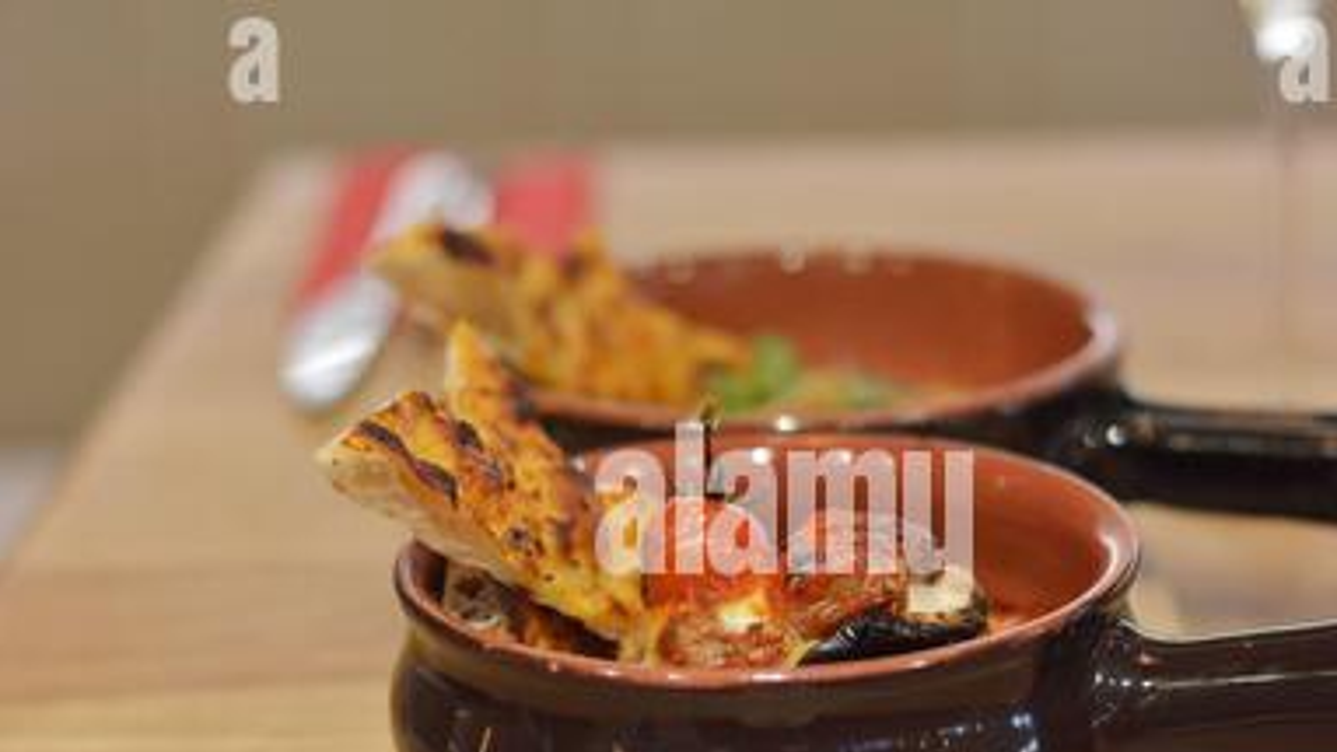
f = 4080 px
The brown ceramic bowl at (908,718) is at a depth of 80.8 cm.
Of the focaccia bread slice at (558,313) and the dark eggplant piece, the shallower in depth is the dark eggplant piece.
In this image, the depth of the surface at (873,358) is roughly 114.3 cm.
